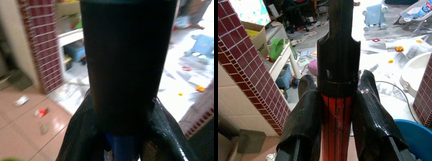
Where along the depth axis is the spot at (121, 141), counting from the camera? No need to be exact. Answer: 6 cm.
Where along the depth axis is the spot at (57, 112), counting from the camera? No need to be exact. Answer: 94 cm.
Where along the depth axis is the spot at (95, 10), counting from the camera? No need to be exact. Answer: 5 cm.
Where along the depth axis is the spot at (108, 7), counting from the camera? No need to be exact. Answer: 5 cm.
